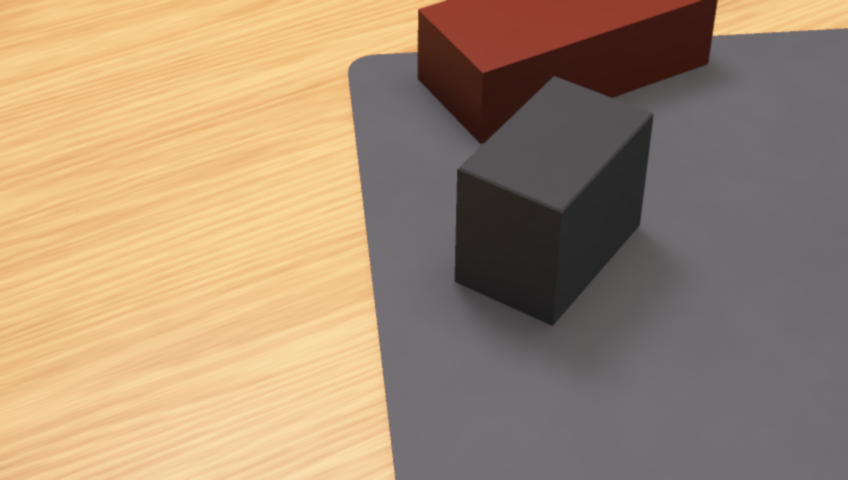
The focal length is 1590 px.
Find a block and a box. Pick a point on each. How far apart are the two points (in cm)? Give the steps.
Block: pixel (549, 40), depth ≈ 73.6 cm
Box: pixel (551, 198), depth ≈ 61.6 cm
Gap across the image ≈ 7.7 cm
Depth gap = 73.6 - 61.6 = 12.0 cm
Straight-line distance = sqrt(gap across the image^2 + depth gap^2) = sqrt(7.7^2 + 12.0^2) = 14.3 cm
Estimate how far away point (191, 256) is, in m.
0.686
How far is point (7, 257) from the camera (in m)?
0.685
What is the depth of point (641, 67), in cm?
76.8
